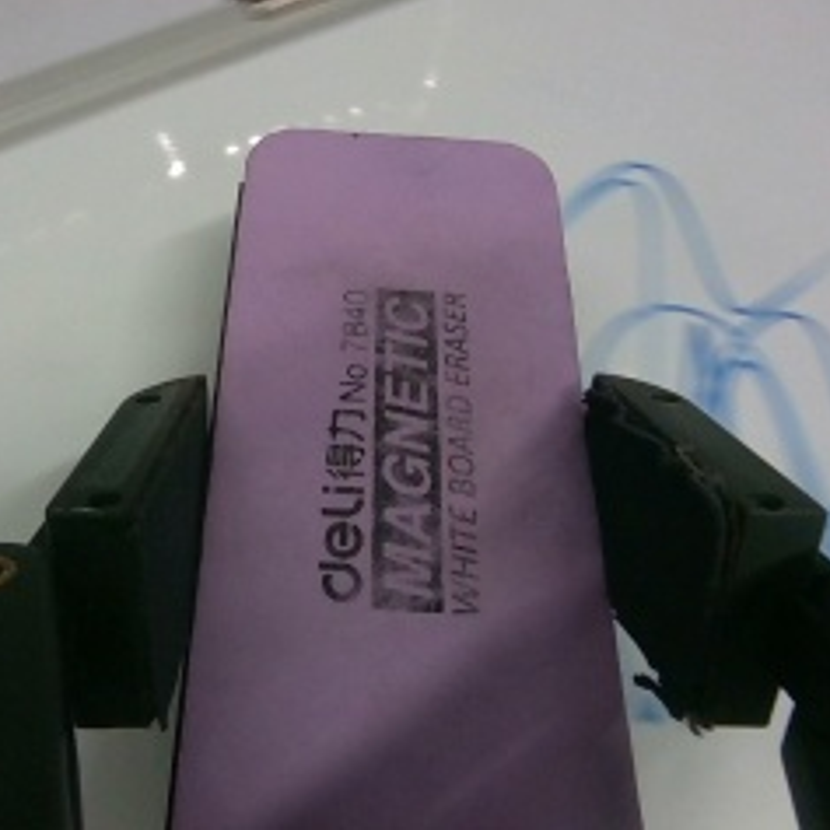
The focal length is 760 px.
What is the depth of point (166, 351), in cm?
13.8
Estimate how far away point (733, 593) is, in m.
0.069
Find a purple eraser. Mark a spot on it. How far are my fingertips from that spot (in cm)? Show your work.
Where the fingertips would meet: at (390, 461), depth ≈ 11.4 cm
Purple eraser: at (404, 705), depth ≈ 7.7 cm
Forward = object depth - fingertip depth = 7.7 - 11.4 = -3.7 cm
Right of the fingertips ≈ -0.2 cm
Down from the fingertips ≈ 2.2 cm
Straight-line distance = √(forward² + right² + down²) = √((-3.7)² + (-0.2)² + 2.2²) = 4.3 cm
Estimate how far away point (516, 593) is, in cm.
8.3
